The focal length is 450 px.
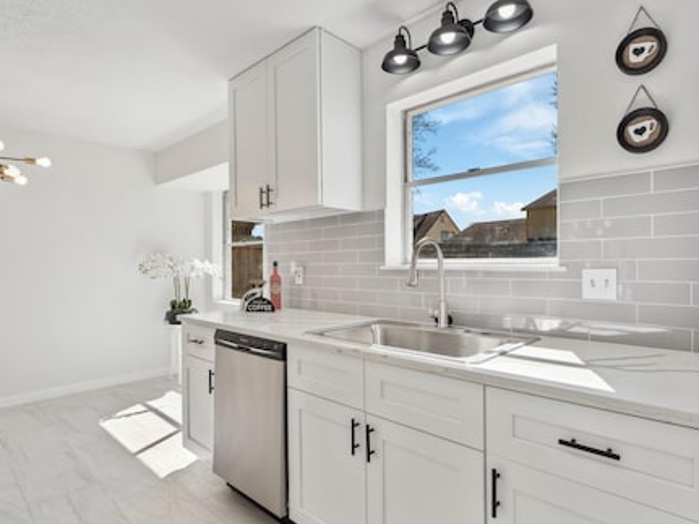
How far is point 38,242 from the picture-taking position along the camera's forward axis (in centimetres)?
411

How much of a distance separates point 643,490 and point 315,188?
1842 millimetres

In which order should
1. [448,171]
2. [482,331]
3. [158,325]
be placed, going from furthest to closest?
[158,325] > [448,171] > [482,331]

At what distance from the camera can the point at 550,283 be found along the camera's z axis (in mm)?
1767

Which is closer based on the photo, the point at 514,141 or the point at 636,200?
the point at 636,200

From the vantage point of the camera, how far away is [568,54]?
1694 millimetres

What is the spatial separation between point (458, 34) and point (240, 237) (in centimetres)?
346

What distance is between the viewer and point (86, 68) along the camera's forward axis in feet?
9.36

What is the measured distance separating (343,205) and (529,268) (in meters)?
1.05

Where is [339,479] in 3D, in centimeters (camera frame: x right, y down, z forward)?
(-3, 85, 175)

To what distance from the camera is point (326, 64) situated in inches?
93.5

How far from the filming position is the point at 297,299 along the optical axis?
3.01 metres

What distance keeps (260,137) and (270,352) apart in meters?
1.37

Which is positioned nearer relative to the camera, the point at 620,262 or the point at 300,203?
the point at 620,262

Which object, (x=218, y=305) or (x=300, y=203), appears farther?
(x=218, y=305)

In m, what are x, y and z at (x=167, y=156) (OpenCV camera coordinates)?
(-1.83, -1.07, 4.62)

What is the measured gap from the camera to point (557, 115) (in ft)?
6.06

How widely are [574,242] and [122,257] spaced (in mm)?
4277

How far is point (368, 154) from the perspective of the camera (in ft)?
8.25

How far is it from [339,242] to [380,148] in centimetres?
61

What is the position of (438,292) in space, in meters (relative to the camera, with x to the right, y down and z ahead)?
(0.44, 0.15, 2.16)

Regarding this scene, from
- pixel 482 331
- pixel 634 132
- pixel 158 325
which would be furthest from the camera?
pixel 158 325

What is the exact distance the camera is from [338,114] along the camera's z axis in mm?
2429
